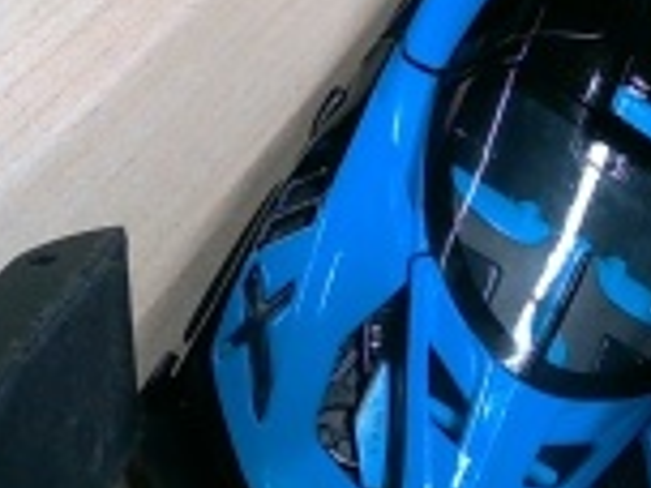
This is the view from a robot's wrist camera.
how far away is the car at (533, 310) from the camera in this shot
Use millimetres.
Approximately 91 millimeters.
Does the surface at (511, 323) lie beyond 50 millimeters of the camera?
Yes.
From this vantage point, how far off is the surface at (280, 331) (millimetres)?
Approximately 89 millimeters.
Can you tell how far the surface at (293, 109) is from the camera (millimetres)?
Approximately 141 millimeters.
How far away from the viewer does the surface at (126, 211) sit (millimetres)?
Approximately 125 millimeters.
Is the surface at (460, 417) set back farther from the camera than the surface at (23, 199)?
No.
